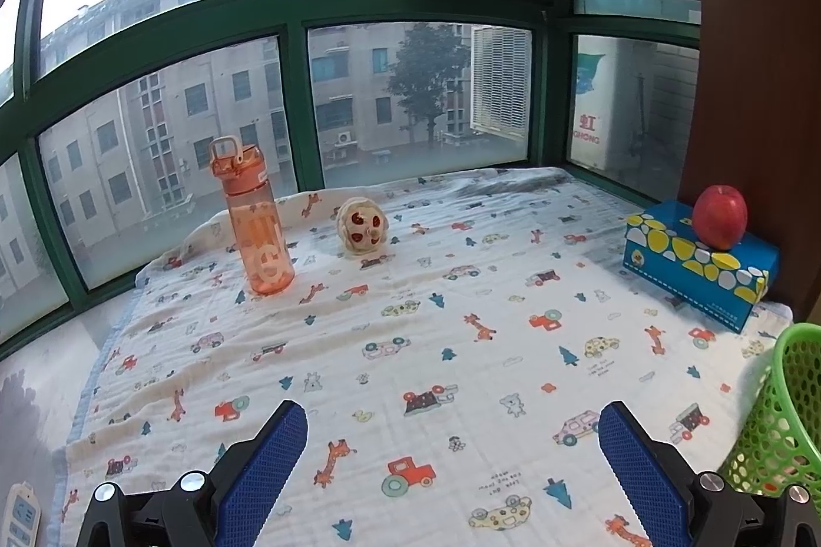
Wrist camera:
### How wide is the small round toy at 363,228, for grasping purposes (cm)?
Around 8.0 cm

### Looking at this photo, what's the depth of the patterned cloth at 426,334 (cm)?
Around 42.1 cm

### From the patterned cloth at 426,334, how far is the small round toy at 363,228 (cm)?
Around 21.8 cm

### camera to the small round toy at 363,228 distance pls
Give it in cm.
Around 53.8 cm

